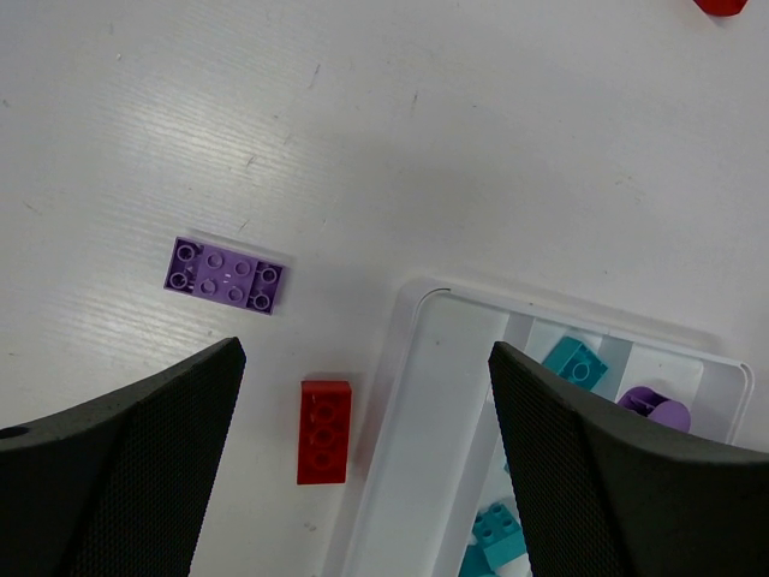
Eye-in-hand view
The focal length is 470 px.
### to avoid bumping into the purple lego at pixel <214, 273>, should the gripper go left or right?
Right

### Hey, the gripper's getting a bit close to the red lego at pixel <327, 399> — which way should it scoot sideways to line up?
Left

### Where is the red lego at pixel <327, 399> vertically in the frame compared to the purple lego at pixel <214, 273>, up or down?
Down

